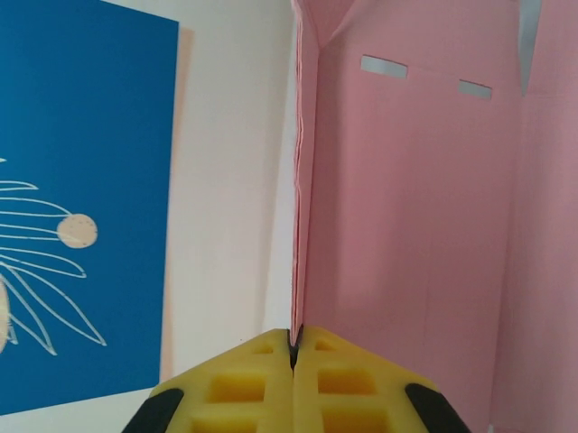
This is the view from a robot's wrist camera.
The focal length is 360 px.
Which one's nearer, the spot at pixel (88,78) or the spot at pixel (305,335)?
The spot at pixel (305,335).
Let me know the depth of the spot at pixel (259,175). I need it in centimeters.
43.9 centimeters.
Is it the spot at pixel (72,415) or the spot at pixel (364,258) that's farther from the camera?
The spot at pixel (72,415).
Measure the spot at pixel (259,175) to the spot at pixel (305,335), straight line. I need it in centimeters.
36.4 centimeters.
How far away from the viewer does the spot at pixel (142,147) sit (centimeters)?
37.7 centimeters.
Estimate the distance that separates the spot at pixel (447,223) and the spot at pixel (88,78). I need it in centimeters.
36.5 centimeters.
Is it more than 5.1 centimeters from the camera to the spot at pixel (447,223)? Write 1 for yes and 0 for no.
1
